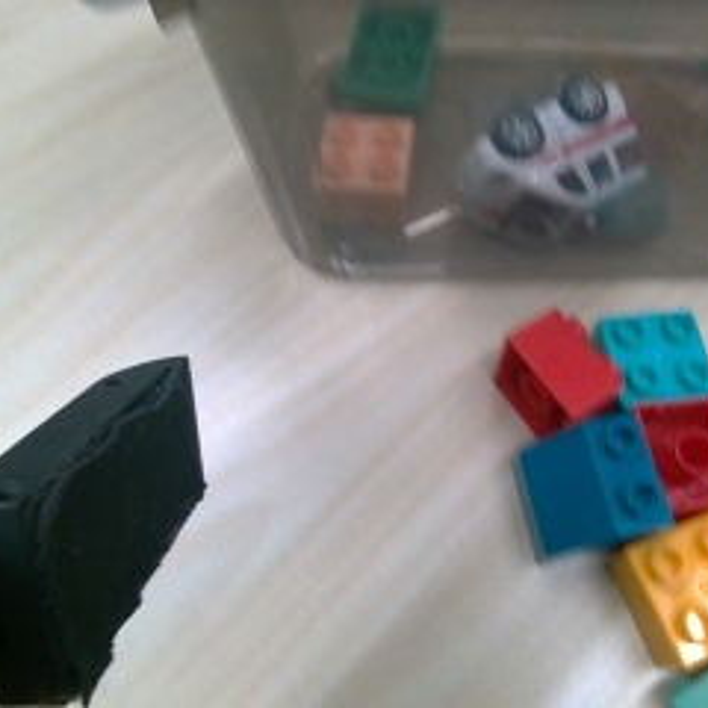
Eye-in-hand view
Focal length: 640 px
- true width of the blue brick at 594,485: 3.7 cm
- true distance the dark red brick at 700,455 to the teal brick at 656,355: 3.3 cm
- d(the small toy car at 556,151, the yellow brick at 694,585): 11.9 cm
